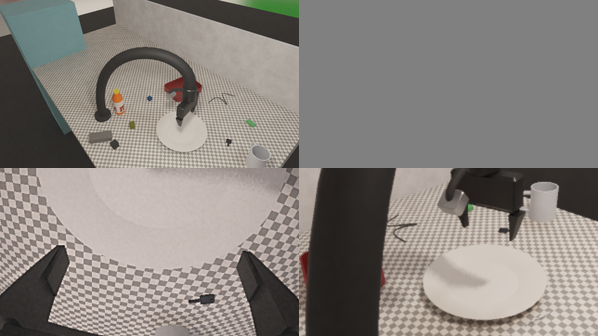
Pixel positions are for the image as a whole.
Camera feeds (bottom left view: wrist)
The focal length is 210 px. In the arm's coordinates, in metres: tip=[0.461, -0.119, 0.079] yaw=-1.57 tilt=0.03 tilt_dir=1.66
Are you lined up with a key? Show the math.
Key: pixel (203, 299)
Where the gripper would land: (159, 184)
Offset right in the image ~ 0.079 m
Offset up in the image ~ -0.188 m
Image right, in the arm's axes = (cos(yaw), sin(yaw)) = (cos(-1.57), sin(-1.57)) = (0.001, -1.000)
Image up, in the arm's axes = (-sin(yaw), cos(yaw)) = (1.000, 0.001)
Move = offset right * image right + offset up * image up = 0.079 * (0.001, -1.000) + (-0.188) * (1.000, 0.001) = (-0.188, -0.079) m
Target = tip + move = (0.461, -0.119) + (-0.188, -0.079) = (0.273, -0.198) m
Distance to move = sqrt((-0.188)**2 + (-0.079)**2) = 0.204 m
Lined up (within 0.02 m)? 0.204 >= 0.02, so no
